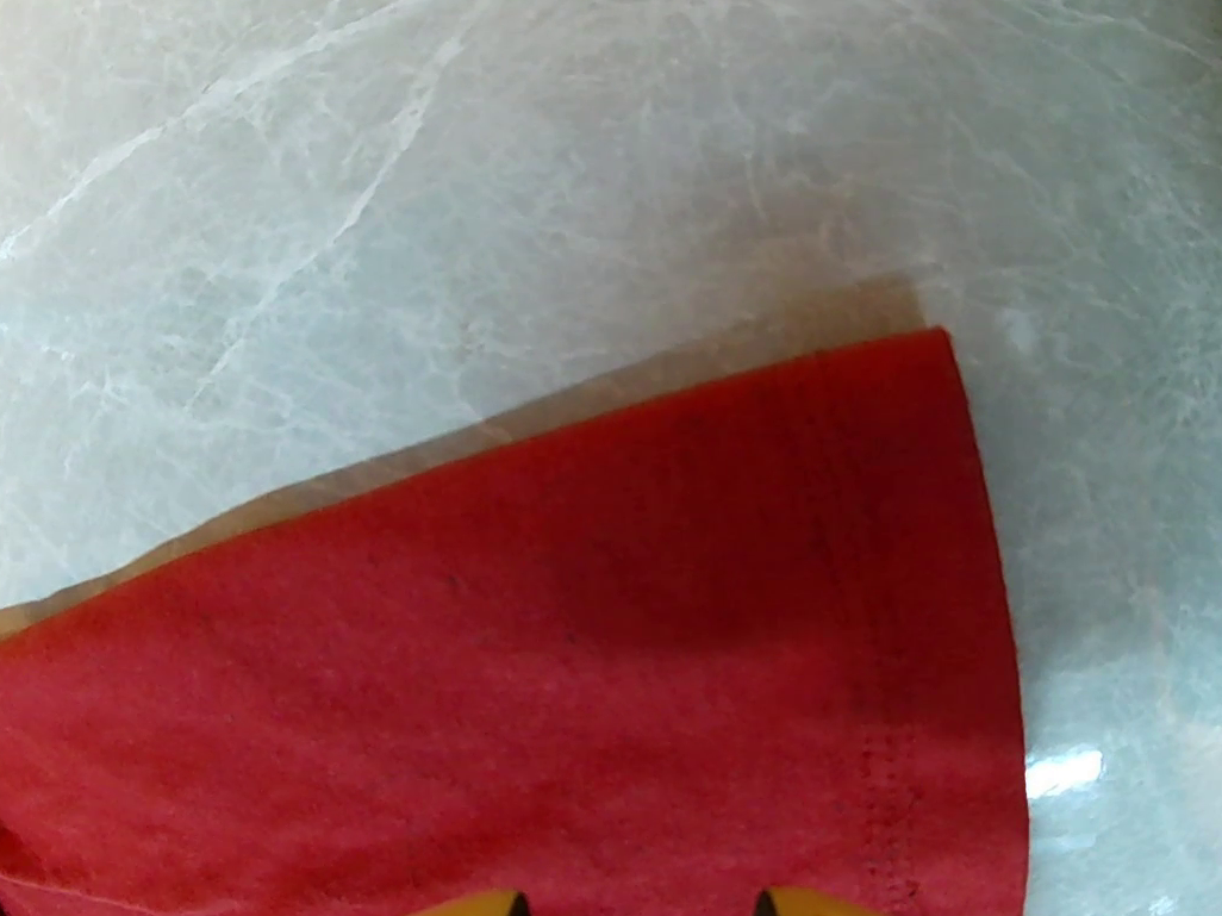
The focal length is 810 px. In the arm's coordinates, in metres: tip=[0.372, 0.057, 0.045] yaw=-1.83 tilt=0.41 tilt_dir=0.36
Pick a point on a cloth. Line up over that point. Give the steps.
Cloth: at (647, 666)
Where the gripper would land: (682, 759)
Gap right in the picture ≈ -0.006 m
Gap up in the picture ≈ 0.017 m
Picture right, in the arm's axes = (cos(yaw), sin(yaw)) = (cos(-1.83), sin(-1.83)) = (-0.256, -0.967)
Picture up, in the arm's axes = (-sin(yaw), cos(yaw)) = (0.967, -0.256)
Move = gap right * picture right + gap up * picture up = -0.006 * (-0.256, -0.967) + 0.017 * (0.967, -0.256) = (0.018, 0.001) m
New position = tip + move = (0.372, 0.057) + (0.018, 0.001) = (0.390, 0.058) m
Distance to move = sqrt(0.018^2 + 0.001^2) = 0.018 m
Lined up before the move (within 0.02 m)? 0.018 < 0.02, so yes
